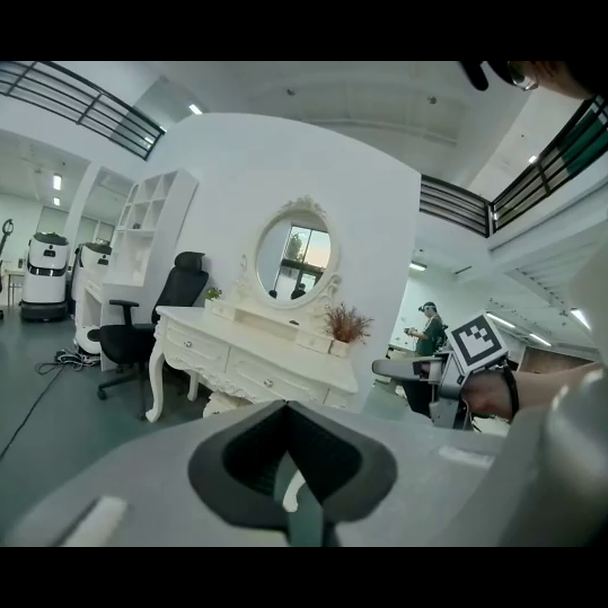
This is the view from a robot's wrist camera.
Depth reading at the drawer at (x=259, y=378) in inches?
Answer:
22.1 in
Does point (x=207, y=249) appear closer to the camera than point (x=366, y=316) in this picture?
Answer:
no
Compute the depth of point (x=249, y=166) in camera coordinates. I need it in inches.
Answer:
45.9 in
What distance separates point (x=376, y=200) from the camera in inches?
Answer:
36.5 in
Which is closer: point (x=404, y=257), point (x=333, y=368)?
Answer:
point (x=333, y=368)
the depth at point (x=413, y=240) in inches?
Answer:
34.8 in
